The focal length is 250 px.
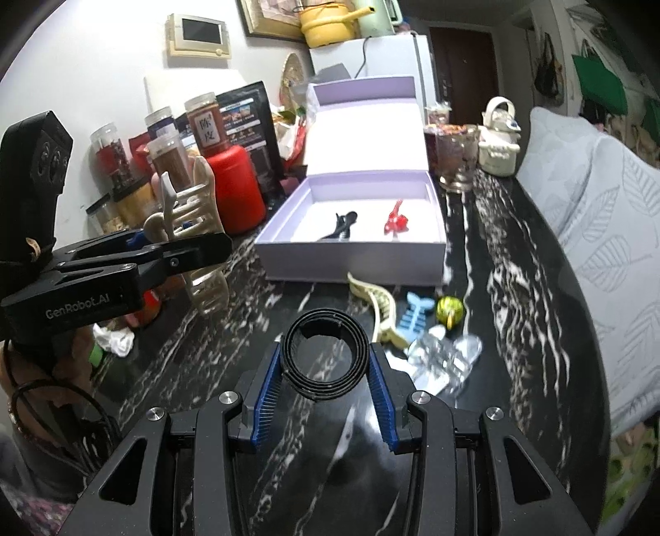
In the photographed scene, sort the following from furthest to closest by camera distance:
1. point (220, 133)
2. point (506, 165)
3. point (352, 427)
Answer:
point (506, 165)
point (220, 133)
point (352, 427)

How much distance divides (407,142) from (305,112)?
0.417 m

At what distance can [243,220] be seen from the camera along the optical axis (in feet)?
1.425

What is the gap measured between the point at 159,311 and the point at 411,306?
351 mm

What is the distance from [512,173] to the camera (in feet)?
1.478

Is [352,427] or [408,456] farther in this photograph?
[352,427]

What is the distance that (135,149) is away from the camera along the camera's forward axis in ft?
1.191

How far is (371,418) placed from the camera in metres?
0.178

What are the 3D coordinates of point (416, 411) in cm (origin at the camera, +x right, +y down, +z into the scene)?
(3.0, 4.2, 7.1)

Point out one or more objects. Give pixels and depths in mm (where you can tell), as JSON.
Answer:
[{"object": "white teapot", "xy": [497, 140], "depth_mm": 402}, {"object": "glass", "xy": [455, 165]}, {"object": "black coiled ring", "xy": [326, 355]}, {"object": "blue fishbone clip", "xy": [414, 316], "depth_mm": 233}, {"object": "clear clip", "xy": [446, 358]}, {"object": "red canister", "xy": [237, 193], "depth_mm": 403}]

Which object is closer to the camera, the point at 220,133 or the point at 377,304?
the point at 377,304

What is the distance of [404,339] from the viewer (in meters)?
0.210

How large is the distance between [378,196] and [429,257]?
228 millimetres

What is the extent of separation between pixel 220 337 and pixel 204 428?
230 mm

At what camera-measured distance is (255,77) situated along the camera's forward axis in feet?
2.075

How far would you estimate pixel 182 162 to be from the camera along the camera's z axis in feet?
1.057

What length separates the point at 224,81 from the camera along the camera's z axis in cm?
52.0

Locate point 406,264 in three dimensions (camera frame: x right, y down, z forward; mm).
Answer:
(86, -19, 260)
